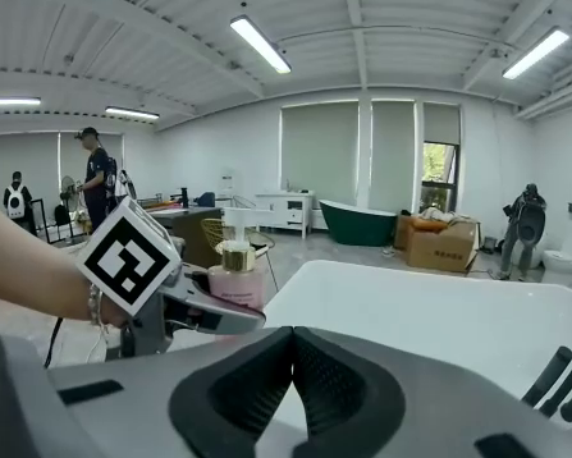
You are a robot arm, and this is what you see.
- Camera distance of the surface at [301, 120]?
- ~3.42 metres
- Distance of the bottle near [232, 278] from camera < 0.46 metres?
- yes
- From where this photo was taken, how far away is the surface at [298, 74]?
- ~2.77 metres
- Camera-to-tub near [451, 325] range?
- ~0.61 metres
